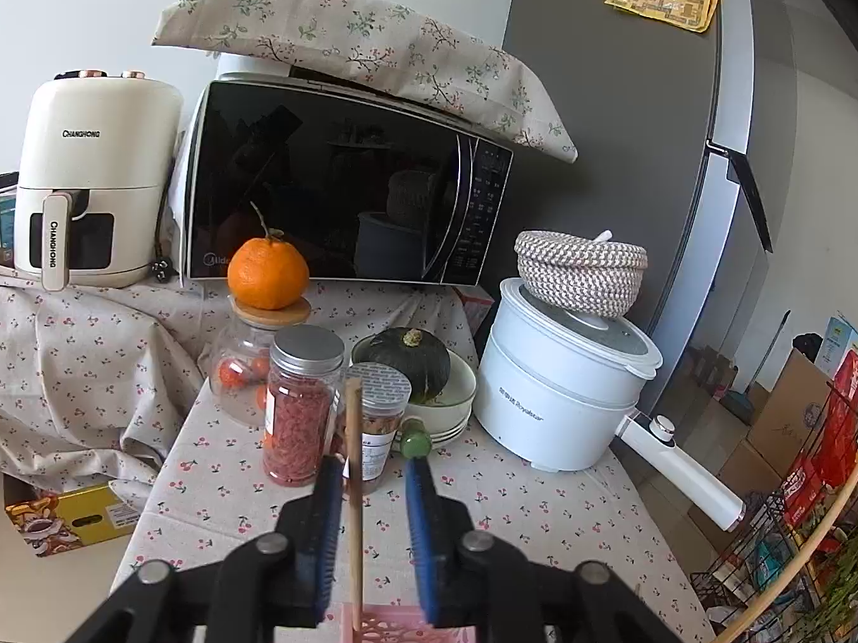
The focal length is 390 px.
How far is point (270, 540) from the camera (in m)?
0.076
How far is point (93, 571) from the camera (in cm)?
45.4
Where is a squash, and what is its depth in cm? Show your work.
Position in the image: (413, 352)
Edges: (377, 334), (445, 385)
Size in the image = √((445 − 377)² + (385 − 334)²) = 85 px
Real size ≈ 9.5 cm
Depth = focal length × real size / size in the image = 390 × 9.5 / 85 = 43.6 cm
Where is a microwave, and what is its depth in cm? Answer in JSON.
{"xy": [381, 186], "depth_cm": 46.3}
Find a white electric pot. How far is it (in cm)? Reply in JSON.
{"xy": [560, 377], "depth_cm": 38.1}
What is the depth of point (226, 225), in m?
0.408
